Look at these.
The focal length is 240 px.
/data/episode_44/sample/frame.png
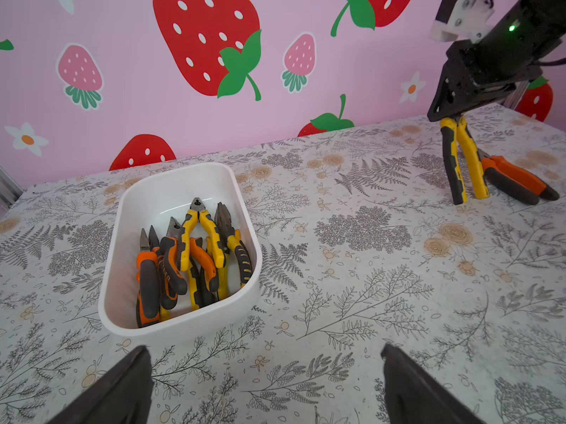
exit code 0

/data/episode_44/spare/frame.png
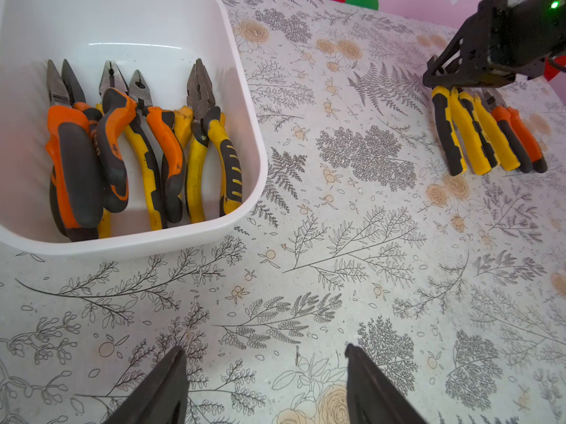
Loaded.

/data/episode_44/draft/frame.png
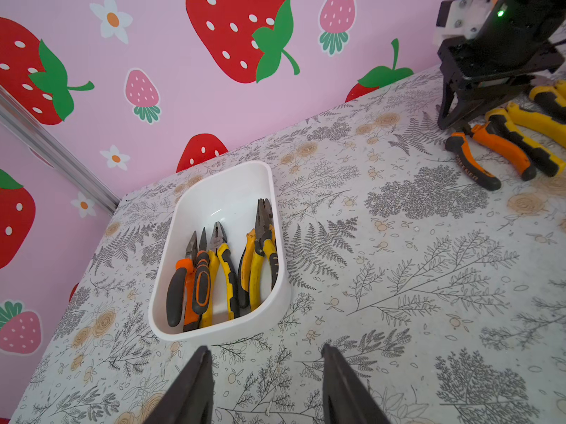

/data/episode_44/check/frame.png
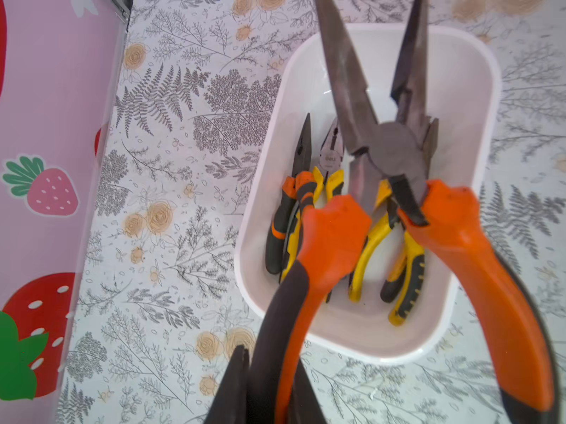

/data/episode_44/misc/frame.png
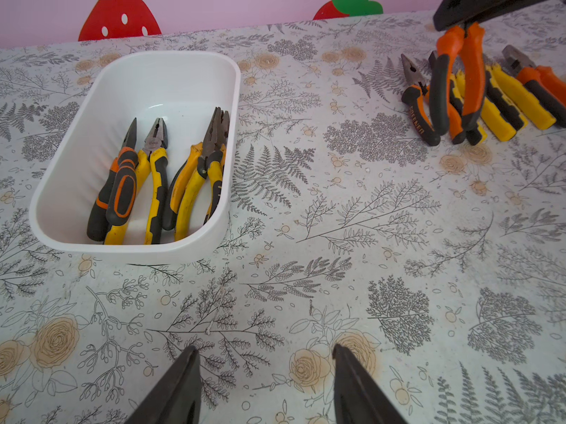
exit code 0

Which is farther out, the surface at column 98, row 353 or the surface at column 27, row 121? the surface at column 27, row 121
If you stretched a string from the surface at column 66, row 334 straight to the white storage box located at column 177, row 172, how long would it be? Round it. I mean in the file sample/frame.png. 9 inches
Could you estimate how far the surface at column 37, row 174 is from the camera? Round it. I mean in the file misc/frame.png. 11 inches
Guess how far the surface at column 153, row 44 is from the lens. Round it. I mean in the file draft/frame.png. 17 inches
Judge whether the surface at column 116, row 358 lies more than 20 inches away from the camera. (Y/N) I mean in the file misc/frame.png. N
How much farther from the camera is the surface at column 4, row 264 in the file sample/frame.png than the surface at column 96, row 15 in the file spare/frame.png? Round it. 5 inches
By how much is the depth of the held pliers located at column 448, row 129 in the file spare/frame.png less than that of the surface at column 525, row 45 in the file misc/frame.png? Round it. 4 inches
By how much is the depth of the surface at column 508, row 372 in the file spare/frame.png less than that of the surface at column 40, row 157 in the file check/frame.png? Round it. 4 inches
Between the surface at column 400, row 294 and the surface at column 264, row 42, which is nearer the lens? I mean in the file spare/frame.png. the surface at column 400, row 294
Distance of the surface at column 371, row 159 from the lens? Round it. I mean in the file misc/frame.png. 12 inches
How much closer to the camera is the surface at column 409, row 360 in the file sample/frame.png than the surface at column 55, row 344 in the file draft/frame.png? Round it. 11 inches
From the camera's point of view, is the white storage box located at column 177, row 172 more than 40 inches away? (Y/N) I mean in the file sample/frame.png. N
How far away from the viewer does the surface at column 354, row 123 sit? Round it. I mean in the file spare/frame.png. 12 inches
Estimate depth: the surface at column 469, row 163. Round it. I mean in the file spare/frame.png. 13 inches
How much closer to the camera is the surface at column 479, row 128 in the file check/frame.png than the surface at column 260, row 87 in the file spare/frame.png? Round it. 4 inches
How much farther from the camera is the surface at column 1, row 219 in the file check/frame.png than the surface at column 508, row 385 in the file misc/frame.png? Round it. 4 inches
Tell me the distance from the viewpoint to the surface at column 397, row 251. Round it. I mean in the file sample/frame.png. 12 inches
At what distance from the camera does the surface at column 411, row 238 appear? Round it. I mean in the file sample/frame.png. 13 inches
